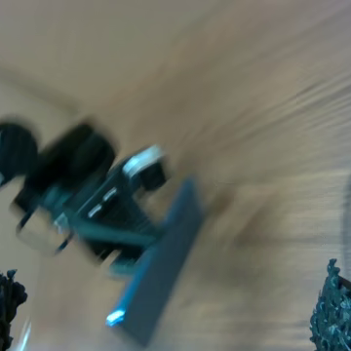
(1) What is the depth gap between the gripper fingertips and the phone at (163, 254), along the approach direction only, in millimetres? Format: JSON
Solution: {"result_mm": 161}
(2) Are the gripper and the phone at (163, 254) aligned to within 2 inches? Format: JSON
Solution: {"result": false}
